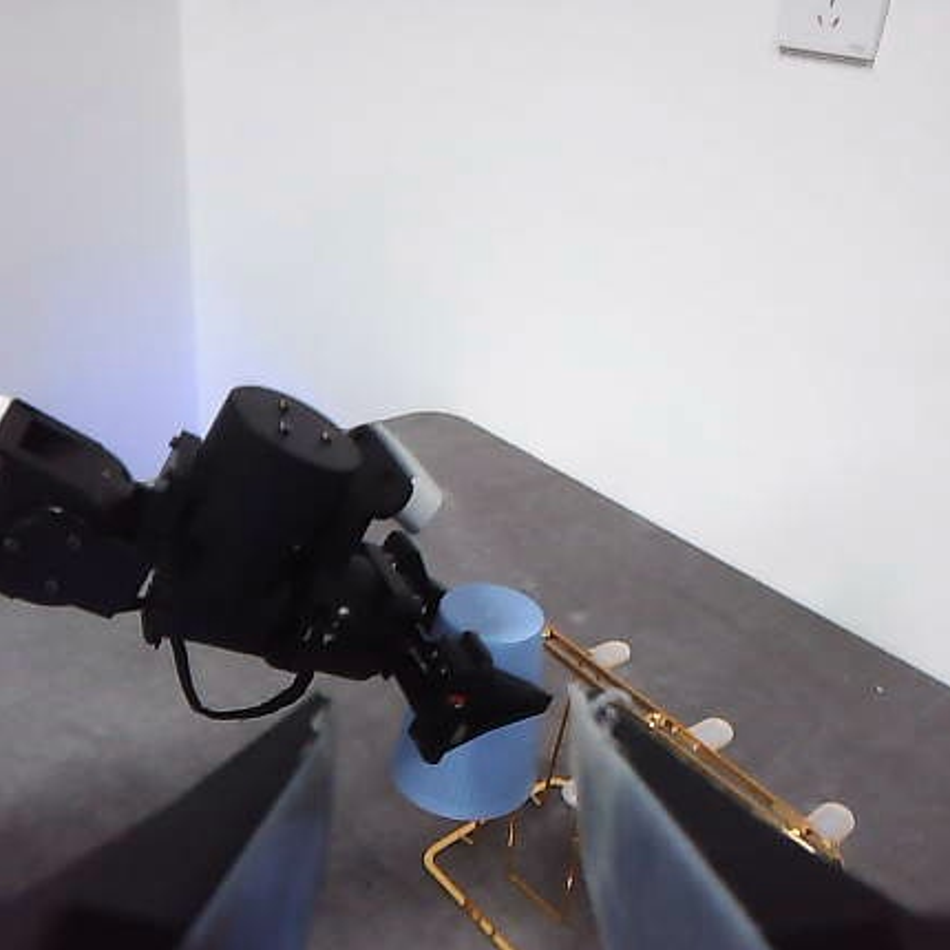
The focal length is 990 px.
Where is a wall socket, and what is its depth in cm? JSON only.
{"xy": [845, 32], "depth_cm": 73.1}
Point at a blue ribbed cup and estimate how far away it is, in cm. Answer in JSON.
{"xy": [482, 780], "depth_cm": 52.0}
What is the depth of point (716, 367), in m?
0.91
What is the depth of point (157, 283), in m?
1.42
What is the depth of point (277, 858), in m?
0.10
